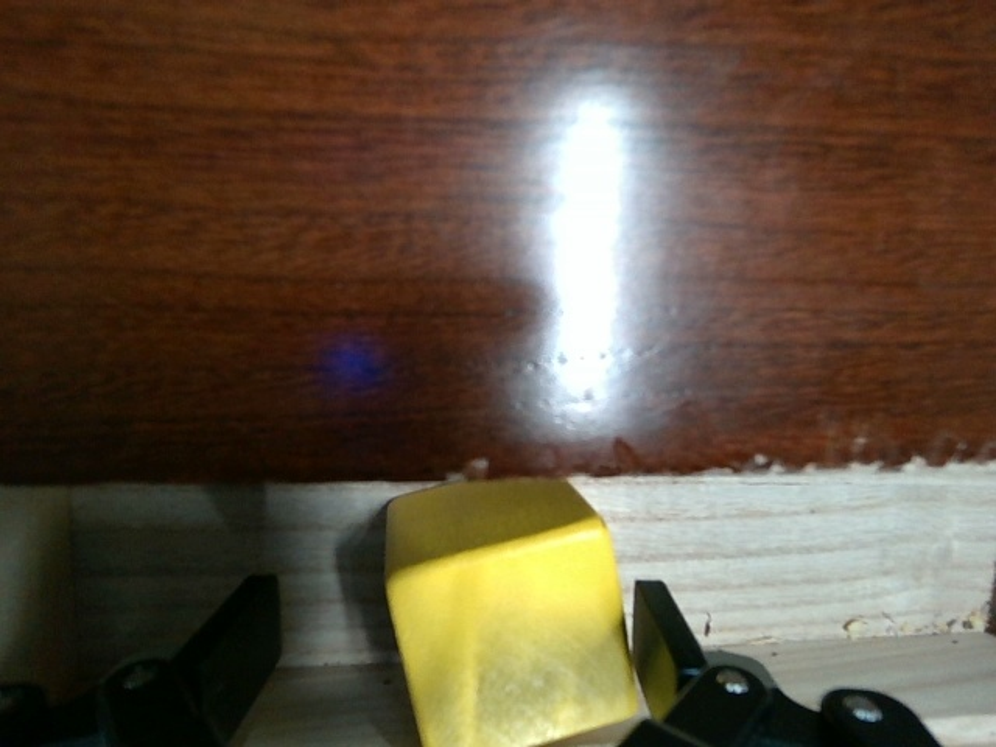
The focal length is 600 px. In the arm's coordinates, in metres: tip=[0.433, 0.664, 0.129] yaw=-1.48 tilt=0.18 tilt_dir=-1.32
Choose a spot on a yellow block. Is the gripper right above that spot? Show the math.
Yellow block: pixel (503, 579)
Going straight down, the gripper lands at: (462, 595)
Error right in the picture ≈ 0.004 m
Error up in the picture ≈ 0.021 m
Picture right, in the arm's axes = (cos(yaw), sin(yaw)) = (cos(-1.48), sin(-1.48)) = (0.091, -0.996)
Picture up, in the arm's axes = (-sin(yaw), cos(yaw)) = (0.996, 0.091)
Move = error right * picture right + error up * picture up = 0.004 * (0.091, -0.996) + 0.021 * (0.996, 0.091) = (0.021, -0.002) m
Goal = tip + move = (0.433, 0.664) + (0.021, -0.002) = (0.454, 0.662) m
Distance to move = sqrt(0.021^2 + (-0.002)^2) = 0.021 m
Lined up (within 0.02 m)? 0.021 >= 0.02, so no
